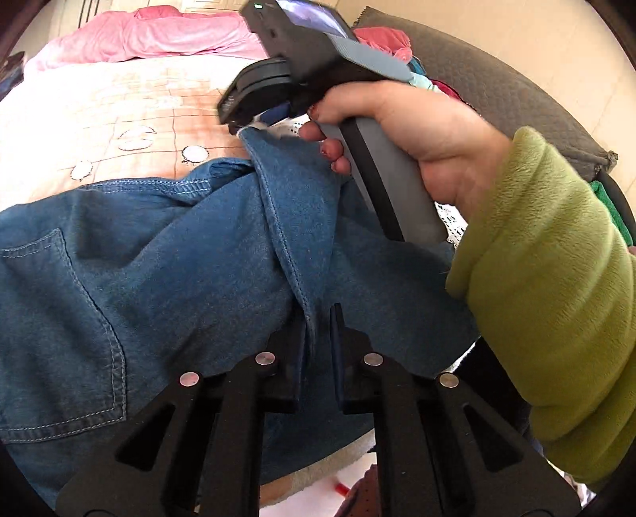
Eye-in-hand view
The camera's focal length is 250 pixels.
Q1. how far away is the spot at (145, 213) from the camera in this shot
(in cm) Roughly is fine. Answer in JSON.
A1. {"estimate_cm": 11}

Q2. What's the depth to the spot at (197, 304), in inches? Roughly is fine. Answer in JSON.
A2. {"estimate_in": 4}

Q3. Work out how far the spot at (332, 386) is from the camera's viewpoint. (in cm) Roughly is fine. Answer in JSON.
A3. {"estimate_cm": 11}

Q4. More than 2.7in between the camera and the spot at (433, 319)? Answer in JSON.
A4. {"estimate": true}

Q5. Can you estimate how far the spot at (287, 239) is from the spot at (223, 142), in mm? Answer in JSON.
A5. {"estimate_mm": 155}

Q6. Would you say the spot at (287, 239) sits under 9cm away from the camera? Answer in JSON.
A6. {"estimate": false}

